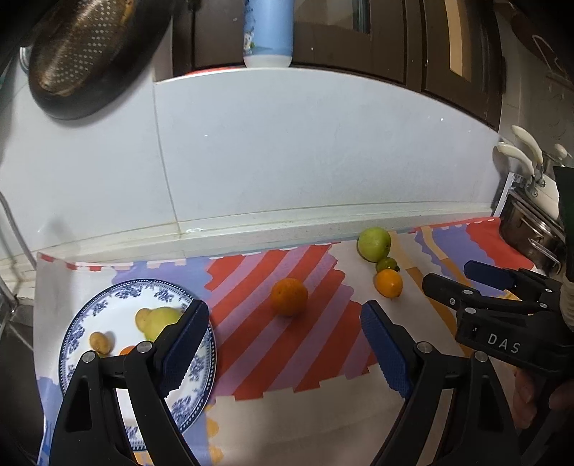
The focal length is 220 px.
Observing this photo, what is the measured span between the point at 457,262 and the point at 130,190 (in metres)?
0.52

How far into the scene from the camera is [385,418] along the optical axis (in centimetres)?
13.5

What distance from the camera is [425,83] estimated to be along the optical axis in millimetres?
258

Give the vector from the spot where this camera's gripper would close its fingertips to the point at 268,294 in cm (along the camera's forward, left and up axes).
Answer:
(12.8, 1.9, -2.5)

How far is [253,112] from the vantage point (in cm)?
21.1

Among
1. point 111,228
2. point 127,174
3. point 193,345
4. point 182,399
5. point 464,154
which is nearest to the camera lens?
point 193,345

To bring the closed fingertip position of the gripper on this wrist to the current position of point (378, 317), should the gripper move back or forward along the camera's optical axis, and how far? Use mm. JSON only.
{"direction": "back", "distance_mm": 38}

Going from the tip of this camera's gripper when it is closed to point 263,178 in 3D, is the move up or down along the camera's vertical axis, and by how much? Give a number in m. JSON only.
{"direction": "up", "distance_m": 0.116}

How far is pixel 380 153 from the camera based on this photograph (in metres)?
0.27

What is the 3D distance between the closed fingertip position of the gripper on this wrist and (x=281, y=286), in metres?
0.10

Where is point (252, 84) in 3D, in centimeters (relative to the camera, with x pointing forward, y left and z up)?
(19.0, 3.5, 17.2)

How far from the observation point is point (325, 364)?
188 millimetres

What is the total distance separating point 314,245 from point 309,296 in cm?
8.6

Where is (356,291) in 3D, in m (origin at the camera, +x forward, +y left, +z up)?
(0.260, -0.090, -0.060)

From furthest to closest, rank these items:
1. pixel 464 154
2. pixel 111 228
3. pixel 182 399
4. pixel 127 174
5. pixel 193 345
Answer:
pixel 464 154
pixel 111 228
pixel 127 174
pixel 182 399
pixel 193 345

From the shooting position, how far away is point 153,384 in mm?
51

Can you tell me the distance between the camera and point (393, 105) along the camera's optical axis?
0.23m

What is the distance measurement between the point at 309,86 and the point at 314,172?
0.11 metres

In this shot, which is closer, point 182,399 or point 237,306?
point 182,399

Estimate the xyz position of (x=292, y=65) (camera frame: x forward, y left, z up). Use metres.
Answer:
(0.229, -0.011, 0.245)

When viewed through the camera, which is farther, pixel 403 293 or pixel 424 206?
pixel 424 206

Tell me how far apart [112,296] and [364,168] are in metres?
0.39

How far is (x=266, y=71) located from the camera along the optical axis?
0.18 m

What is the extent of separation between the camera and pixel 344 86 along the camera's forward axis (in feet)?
0.68

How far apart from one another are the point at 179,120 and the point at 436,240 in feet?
1.45

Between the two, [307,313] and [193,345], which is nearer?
[193,345]

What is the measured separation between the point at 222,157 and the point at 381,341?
0.785ft
